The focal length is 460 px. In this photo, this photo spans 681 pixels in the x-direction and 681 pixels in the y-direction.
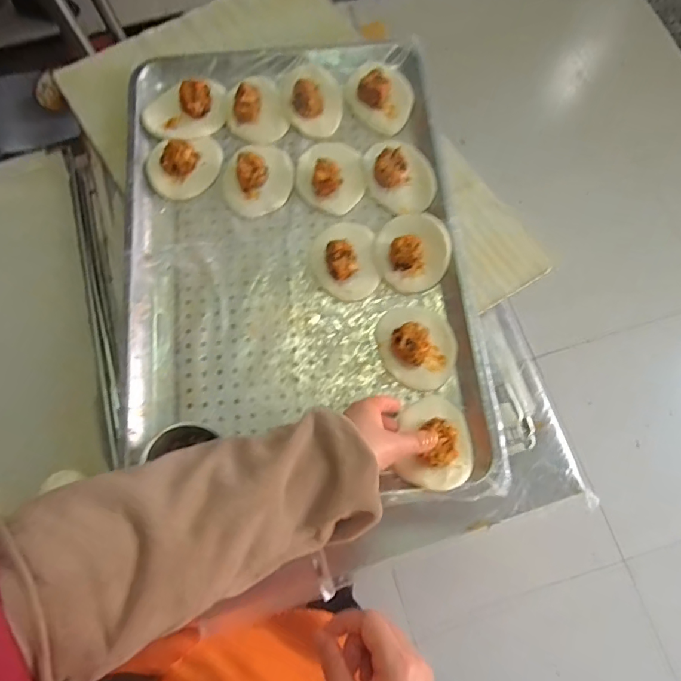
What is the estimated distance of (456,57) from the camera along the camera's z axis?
5.223 feet

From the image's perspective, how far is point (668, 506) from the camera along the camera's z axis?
4.096ft

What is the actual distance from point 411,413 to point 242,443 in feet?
0.736

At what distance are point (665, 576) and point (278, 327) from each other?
1317 mm

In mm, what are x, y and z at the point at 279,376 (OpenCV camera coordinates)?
(-67, 40, 506)

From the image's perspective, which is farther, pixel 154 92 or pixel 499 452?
pixel 154 92

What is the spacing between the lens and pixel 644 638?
119.4 cm

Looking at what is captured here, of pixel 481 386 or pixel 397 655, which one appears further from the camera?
pixel 481 386

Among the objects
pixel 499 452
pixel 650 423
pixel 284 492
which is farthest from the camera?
pixel 650 423

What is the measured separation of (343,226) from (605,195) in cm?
123.9

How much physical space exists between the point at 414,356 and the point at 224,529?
0.275 meters

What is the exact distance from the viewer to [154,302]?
1.698 ft

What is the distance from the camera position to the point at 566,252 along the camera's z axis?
1.434 metres

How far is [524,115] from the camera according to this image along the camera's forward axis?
1.544 m

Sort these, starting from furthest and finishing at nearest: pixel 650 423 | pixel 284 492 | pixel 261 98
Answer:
pixel 650 423
pixel 261 98
pixel 284 492

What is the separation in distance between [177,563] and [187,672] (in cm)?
23.6

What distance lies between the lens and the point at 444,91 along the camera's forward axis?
1.632 meters

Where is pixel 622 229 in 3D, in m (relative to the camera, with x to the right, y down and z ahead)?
(0.861, -0.340, 1.391)

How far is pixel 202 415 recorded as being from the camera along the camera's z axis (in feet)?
1.605

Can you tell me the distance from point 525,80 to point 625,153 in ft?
1.364

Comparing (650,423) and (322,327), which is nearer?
(322,327)

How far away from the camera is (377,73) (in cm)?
57.0

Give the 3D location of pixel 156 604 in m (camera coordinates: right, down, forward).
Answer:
(-0.100, 0.144, 0.249)
